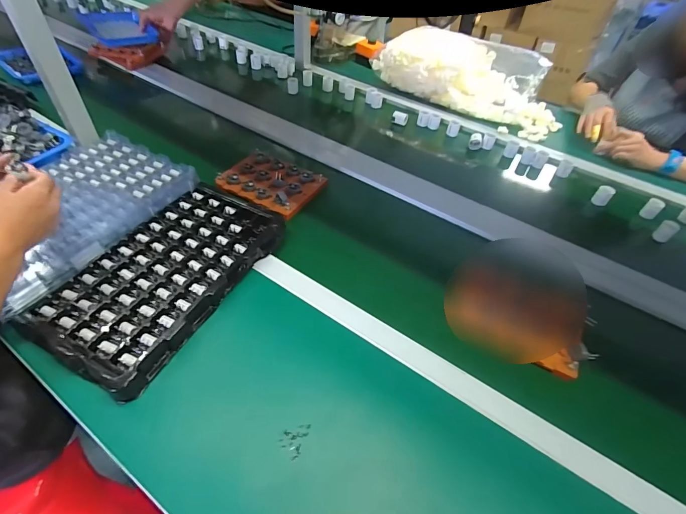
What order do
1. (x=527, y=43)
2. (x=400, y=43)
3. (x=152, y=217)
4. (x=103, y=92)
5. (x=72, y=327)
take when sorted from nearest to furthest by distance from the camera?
(x=72, y=327) < (x=152, y=217) < (x=400, y=43) < (x=103, y=92) < (x=527, y=43)

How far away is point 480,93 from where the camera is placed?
1069mm

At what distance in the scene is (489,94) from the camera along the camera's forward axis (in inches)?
41.97

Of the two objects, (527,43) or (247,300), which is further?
(527,43)

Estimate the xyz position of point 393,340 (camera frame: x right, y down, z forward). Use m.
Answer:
(0.074, 0.123, 0.532)

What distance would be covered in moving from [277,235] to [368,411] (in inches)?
12.77

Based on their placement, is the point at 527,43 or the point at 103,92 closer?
the point at 103,92

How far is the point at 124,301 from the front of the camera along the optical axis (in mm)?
514

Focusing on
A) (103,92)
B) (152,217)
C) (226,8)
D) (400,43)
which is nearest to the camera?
(152,217)

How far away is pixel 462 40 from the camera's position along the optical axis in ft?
3.463

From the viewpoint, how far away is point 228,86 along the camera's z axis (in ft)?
5.466

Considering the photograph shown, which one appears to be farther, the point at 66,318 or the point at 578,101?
the point at 578,101

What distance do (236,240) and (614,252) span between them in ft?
3.457

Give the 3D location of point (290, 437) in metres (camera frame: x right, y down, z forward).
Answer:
(-0.063, 0.218, 0.435)

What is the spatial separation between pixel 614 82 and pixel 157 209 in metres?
1.252

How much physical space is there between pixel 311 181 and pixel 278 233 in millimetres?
176

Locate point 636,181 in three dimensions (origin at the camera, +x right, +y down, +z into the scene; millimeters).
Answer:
(708, -181, 874)

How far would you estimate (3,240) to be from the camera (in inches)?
17.27

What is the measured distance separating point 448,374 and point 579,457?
173 mm

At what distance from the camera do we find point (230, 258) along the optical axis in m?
0.578

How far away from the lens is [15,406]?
0.493 m

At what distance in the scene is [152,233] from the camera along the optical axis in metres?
0.602

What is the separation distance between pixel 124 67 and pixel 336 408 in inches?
43.52
